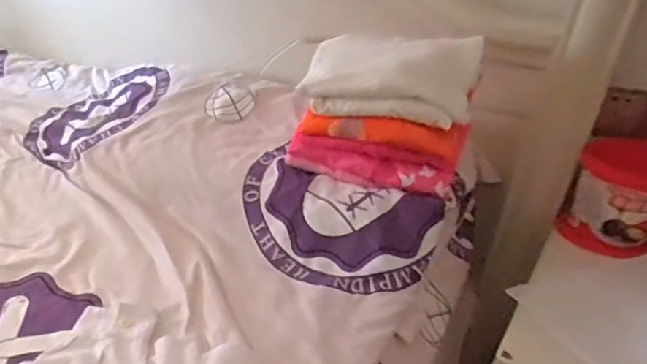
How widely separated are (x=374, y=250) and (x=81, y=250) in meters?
0.42

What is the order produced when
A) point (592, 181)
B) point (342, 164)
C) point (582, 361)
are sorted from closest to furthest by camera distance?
point (582, 361) → point (342, 164) → point (592, 181)

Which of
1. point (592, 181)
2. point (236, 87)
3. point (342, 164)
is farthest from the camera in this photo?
point (236, 87)

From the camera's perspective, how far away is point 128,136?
2.931ft

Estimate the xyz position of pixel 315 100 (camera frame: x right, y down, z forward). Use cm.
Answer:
(-1.6, -10.7, 78.3)

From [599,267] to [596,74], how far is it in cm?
26.2

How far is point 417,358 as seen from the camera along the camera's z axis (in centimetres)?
72.8

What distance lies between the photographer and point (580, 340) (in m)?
0.73

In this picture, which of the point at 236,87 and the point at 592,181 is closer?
the point at 592,181

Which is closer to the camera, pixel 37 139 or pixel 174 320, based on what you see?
pixel 174 320

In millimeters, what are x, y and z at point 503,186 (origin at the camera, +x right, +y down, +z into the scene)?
(279, 13, 992)

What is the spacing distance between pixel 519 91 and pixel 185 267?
0.57m

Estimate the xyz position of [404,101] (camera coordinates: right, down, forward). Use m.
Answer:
(0.095, -0.097, 0.759)

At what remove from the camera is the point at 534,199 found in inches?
38.15

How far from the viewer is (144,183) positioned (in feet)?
2.84

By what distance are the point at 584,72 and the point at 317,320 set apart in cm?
51.8

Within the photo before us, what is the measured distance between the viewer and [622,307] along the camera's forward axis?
0.77 m

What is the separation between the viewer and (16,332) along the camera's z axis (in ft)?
2.04

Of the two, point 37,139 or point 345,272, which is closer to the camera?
point 345,272

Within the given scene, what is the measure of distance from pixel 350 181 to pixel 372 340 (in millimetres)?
232

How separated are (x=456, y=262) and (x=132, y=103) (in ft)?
2.00

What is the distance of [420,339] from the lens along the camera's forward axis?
746 millimetres

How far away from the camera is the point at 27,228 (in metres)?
0.79
